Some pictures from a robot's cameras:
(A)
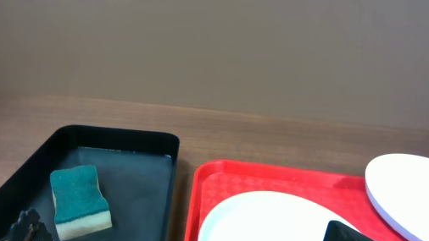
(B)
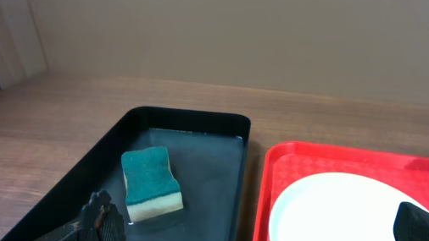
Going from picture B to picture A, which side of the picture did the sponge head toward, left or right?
left
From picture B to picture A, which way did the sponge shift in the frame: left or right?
left
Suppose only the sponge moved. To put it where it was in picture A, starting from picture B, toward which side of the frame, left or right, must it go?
left
